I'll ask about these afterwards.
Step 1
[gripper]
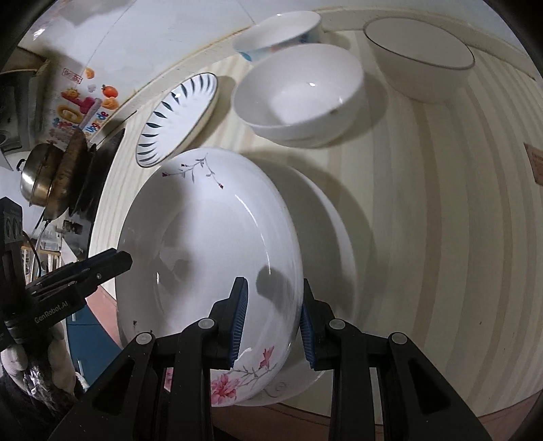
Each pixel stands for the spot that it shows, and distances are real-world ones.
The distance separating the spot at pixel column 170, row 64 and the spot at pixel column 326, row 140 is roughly 0.414 meters.
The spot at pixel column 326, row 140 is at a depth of 0.162 meters.
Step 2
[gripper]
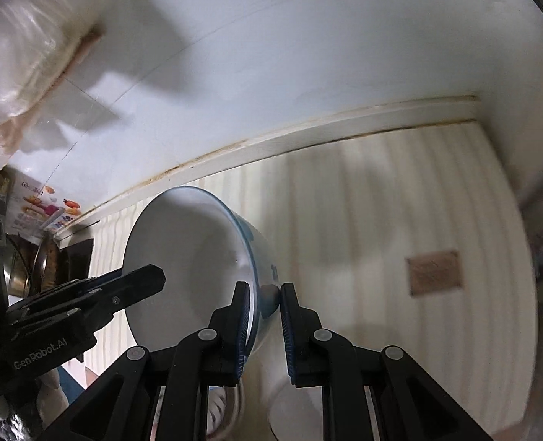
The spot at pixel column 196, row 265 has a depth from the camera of 0.157 meters.
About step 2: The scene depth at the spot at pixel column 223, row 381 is 0.059 meters.
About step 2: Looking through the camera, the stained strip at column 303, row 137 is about 0.349 meters away.
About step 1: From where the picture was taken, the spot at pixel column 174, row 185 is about 0.175 meters away.
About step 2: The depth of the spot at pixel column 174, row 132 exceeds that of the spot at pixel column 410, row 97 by 0.072 meters.
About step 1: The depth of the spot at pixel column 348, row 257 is 0.140 meters.
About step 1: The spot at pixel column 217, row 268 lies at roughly 0.156 meters from the camera.
